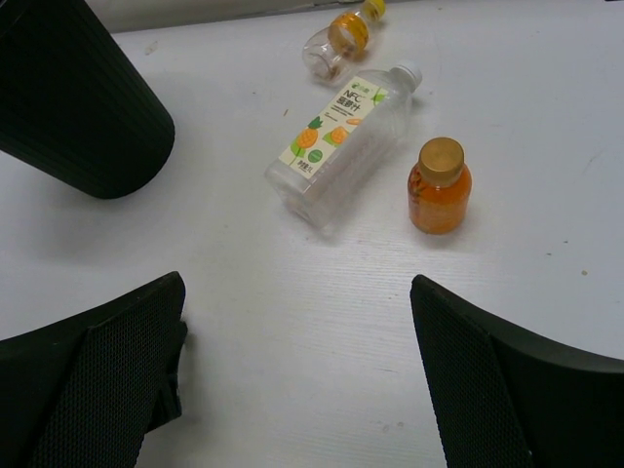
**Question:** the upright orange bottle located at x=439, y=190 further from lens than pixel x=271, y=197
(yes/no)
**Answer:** no

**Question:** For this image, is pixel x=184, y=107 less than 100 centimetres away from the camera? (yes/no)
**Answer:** yes

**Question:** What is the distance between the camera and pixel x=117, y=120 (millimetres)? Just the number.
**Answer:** 483

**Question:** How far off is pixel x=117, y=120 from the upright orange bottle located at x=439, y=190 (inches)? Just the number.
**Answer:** 15.9

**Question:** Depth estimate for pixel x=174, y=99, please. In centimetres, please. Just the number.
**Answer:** 63.2

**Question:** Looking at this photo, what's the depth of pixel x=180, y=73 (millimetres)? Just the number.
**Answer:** 652

